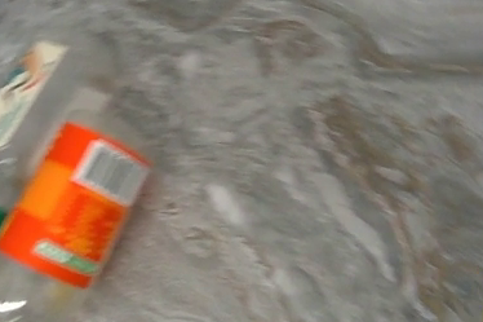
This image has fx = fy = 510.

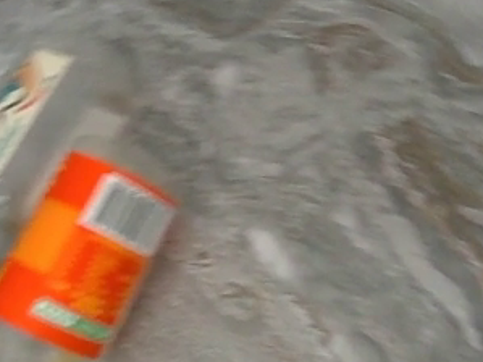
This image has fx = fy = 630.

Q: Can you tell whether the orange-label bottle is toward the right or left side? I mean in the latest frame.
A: left
